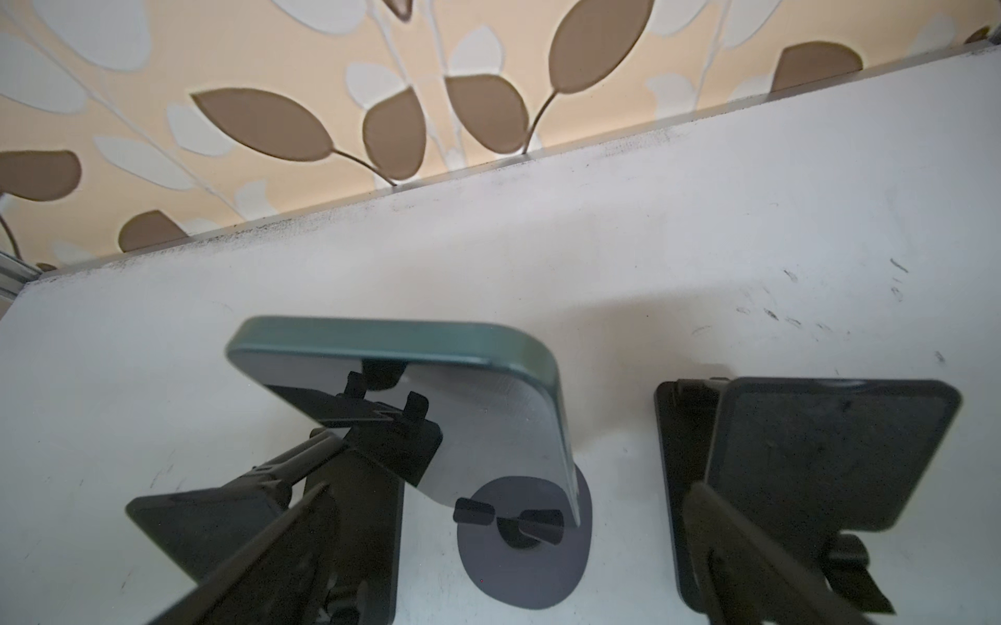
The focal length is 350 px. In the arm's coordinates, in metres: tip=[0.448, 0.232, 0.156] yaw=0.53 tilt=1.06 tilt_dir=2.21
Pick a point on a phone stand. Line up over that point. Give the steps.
Phone stand: at (520, 573)
Where the gripper would land: (552, 528)
Offset right in the image ≈ -0.020 m
Offset up in the image ≈ -0.021 m
Image right, in the arm's axes = (cos(yaw), sin(yaw)) = (cos(0.53), sin(0.53)) = (0.863, 0.506)
Image up, in the arm's axes = (-sin(yaw), cos(yaw)) = (-0.506, 0.863)
Move = offset right × image right + offset up × image up = -0.020 × (0.863, 0.506) + (-0.021) × (-0.506, 0.863) = (-0.007, -0.028) m
Target = tip + move = (0.448, 0.232) + (-0.007, -0.028) = (0.441, 0.204) m
Length of the move = √((-0.007)² + (-0.028)²) = 0.029 m
Lined up before moving (within 0.02 m)? 0.029 ≥ 0.02, so no
